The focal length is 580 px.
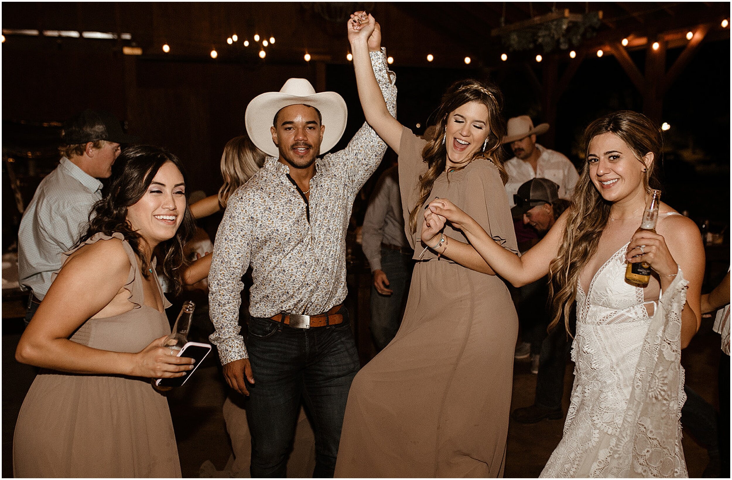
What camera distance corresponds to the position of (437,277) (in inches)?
87.3

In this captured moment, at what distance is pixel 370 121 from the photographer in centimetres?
245

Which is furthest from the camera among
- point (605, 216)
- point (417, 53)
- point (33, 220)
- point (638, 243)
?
point (417, 53)

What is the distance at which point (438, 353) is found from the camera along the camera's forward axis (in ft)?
7.16

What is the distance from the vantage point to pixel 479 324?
2150 millimetres

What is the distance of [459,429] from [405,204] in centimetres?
91

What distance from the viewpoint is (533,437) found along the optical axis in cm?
367

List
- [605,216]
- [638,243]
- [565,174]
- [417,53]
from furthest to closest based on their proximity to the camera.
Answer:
1. [417,53]
2. [565,174]
3. [605,216]
4. [638,243]

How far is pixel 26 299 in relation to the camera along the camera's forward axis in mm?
4176

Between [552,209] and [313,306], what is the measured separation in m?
2.11

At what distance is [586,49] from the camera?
10.7 m

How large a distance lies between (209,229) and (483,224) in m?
2.54

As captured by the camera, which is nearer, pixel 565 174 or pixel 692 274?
pixel 692 274

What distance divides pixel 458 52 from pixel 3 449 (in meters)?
10.9

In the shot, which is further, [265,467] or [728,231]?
[728,231]

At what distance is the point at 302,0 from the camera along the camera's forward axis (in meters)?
6.20

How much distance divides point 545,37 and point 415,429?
21.3 ft

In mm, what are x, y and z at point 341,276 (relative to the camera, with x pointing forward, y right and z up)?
(2561, -107, -162)

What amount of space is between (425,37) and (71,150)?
9.60 meters

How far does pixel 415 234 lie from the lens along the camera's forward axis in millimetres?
2307

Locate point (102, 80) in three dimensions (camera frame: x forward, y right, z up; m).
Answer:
(9.91, -4.51, 2.72)

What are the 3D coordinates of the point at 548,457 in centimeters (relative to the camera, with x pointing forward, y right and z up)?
(348, 110, -130)

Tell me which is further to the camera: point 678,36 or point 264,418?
point 678,36
